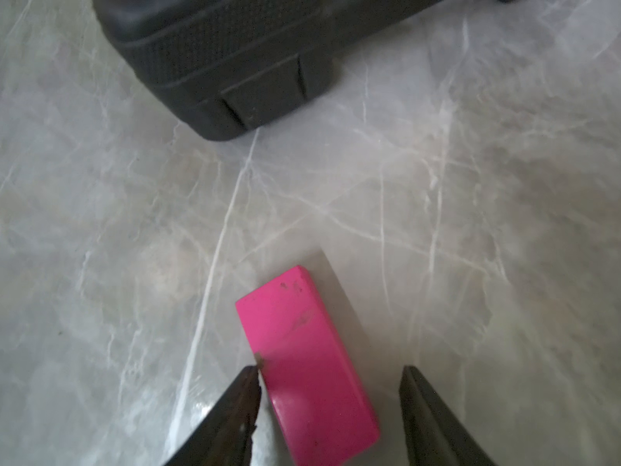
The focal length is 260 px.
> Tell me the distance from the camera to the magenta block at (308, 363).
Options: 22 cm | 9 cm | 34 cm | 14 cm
9 cm
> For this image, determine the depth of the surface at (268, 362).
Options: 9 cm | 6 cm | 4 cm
9 cm
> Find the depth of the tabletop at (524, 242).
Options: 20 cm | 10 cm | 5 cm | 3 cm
10 cm
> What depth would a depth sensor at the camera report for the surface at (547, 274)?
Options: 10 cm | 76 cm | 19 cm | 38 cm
10 cm
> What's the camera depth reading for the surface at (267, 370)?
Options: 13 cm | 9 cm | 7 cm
9 cm
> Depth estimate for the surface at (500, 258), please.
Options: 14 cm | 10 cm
10 cm
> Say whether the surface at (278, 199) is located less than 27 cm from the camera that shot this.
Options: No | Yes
Yes
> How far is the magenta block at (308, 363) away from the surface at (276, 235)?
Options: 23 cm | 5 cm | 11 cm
5 cm
